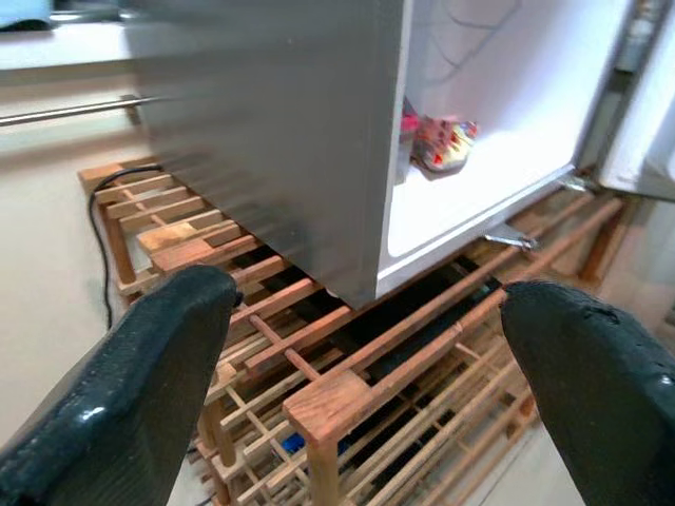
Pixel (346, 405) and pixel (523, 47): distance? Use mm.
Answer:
478mm
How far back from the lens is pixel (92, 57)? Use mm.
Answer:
516mm
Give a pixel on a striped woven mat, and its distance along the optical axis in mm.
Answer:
no striped woven mat in view
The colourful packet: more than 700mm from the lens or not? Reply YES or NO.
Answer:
NO
